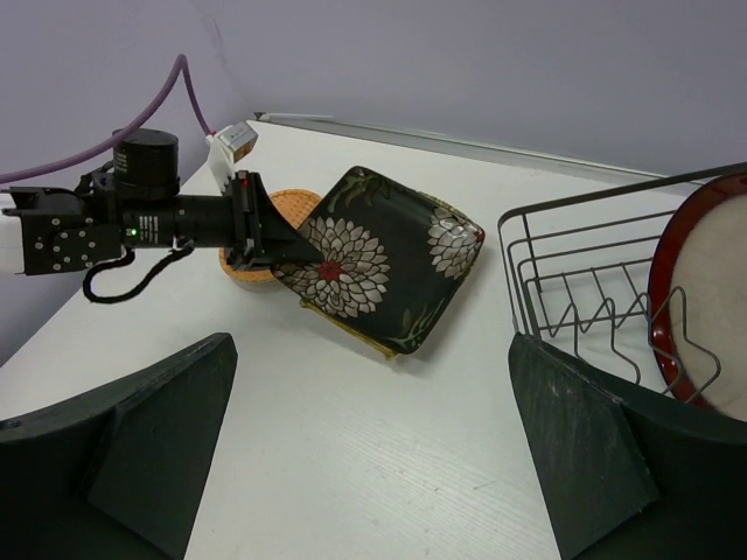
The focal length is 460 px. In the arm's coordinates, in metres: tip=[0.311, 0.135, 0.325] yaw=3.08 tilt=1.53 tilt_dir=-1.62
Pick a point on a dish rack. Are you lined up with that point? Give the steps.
Dish rack: at (573, 292)
Spot straight below the gripper: (477, 529)
Error right in the picture ≈ 0.135 m
Error up in the picture ≈ 0.222 m
Picture right, in the arm's axes = (cos(yaw), sin(yaw)) = (cos(3.08), sin(3.08)) = (-0.998, 0.062)
Picture up, in the arm's axes = (-sin(yaw), cos(yaw)) = (-0.062, -0.998)
Move = error right * picture right + error up * picture up = 0.135 * (-0.998, 0.062) + 0.222 * (-0.062, -0.998) = (-0.148, -0.213) m
New position = tip + move = (0.311, 0.135) + (-0.148, -0.213) = (0.163, -0.078) m
Distance to move = sqrt((-0.148)^2 + (-0.213)^2) = 0.259 m
Lined up (within 0.02 m)? 0.259 >= 0.02, so no
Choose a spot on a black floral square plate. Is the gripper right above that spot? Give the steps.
Black floral square plate: at (374, 257)
Spot straight below the gripper: (477, 529)
Error right in the picture ≈ -0.074 m
Error up in the picture ≈ 0.280 m
Picture right, in the arm's axes = (cos(yaw), sin(yaw)) = (cos(3.08), sin(3.08)) = (-0.998, 0.062)
Picture up, in the arm's axes = (-sin(yaw), cos(yaw)) = (-0.062, -0.998)
Move = error right * picture right + error up * picture up = -0.074 * (-0.998, 0.062) + 0.280 * (-0.062, -0.998) = (0.056, -0.284) m
New position = tip + move = (0.311, 0.135) + (0.056, -0.284) = (0.367, -0.149) m
Distance to move = sqrt(0.056^2 + (-0.284)^2) = 0.289 m
Lined up (within 0.02 m)? 0.289 >= 0.02, so no
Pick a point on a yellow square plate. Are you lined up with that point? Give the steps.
Yellow square plate: at (353, 326)
Spot straight below the gripper: (477, 529)
Error right in the picture ≈ -0.104 m
Error up in the picture ≈ 0.200 m
Picture right, in the arm's axes = (cos(yaw), sin(yaw)) = (cos(3.08), sin(3.08)) = (-0.998, 0.062)
Picture up, in the arm's axes = (-sin(yaw), cos(yaw)) = (-0.062, -0.998)
Move = error right * picture right + error up * picture up = -0.104 * (-0.998, 0.062) + 0.200 * (-0.062, -0.998) = (0.091, -0.206) m
New position = tip + move = (0.311, 0.135) + (0.091, -0.206) = (0.402, -0.071) m
Distance to move = sqrt(0.091^2 + (-0.206)^2) = 0.225 m
Lined up (within 0.02 m)? 0.225 >= 0.02, so no
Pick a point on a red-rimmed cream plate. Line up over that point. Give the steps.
Red-rimmed cream plate: at (706, 314)
Spot straight below the gripper: (477, 529)
Error right in the picture ≈ 0.210 m
Error up in the picture ≈ 0.131 m
Picture right, in the arm's axes = (cos(yaw), sin(yaw)) = (cos(3.08), sin(3.08)) = (-0.998, 0.062)
Picture up, in the arm's axes = (-sin(yaw), cos(yaw)) = (-0.062, -0.998)
Move = error right * picture right + error up * picture up = 0.210 * (-0.998, 0.062) + 0.131 * (-0.062, -0.998) = (-0.218, -0.118) m
New position = tip + move = (0.311, 0.135) + (-0.218, -0.118) = (0.093, 0.017) m
Distance to move = sqrt((-0.218)^2 + (-0.118)^2) = 0.248 m
Lined up to begin with (within 0.02 m)? 0.248 >= 0.02, so no
